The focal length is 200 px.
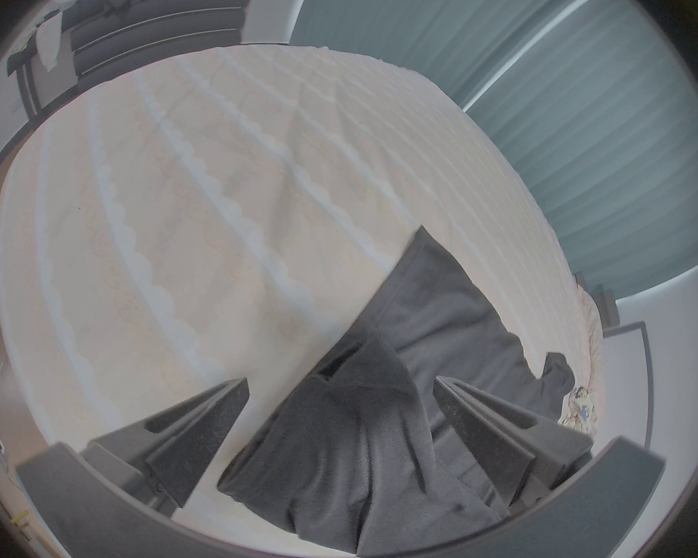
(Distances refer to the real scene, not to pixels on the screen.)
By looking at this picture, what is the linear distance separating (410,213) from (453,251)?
75 mm

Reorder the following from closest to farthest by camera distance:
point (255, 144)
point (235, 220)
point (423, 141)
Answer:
point (235, 220) → point (255, 144) → point (423, 141)

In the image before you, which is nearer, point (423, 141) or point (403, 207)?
point (403, 207)

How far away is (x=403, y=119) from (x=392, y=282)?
35.7 centimetres

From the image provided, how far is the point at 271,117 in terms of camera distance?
7.28 inches

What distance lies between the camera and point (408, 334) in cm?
16.0

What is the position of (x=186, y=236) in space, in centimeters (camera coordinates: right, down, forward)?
(-11.3, -3.1, 11.5)

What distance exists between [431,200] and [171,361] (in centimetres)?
31.4

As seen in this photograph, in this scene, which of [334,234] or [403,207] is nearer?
[334,234]

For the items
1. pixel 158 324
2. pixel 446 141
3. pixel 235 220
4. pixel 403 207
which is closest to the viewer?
pixel 158 324

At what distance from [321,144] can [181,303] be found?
206 mm

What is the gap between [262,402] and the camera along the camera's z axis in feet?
0.349

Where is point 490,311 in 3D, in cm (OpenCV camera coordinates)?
(17.6, 4.0, 22.0)

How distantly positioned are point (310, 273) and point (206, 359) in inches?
3.59

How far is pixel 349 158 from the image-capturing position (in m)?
0.210

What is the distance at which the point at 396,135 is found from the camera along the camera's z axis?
0.283 metres

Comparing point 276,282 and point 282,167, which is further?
point 282,167

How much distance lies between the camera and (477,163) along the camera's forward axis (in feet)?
1.440

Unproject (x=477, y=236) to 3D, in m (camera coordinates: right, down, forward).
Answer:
(0.199, -0.067, 0.283)

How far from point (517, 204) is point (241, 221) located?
2.467 feet

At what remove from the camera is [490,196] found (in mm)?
388

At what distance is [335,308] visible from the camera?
147mm

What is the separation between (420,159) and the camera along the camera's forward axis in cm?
28.5
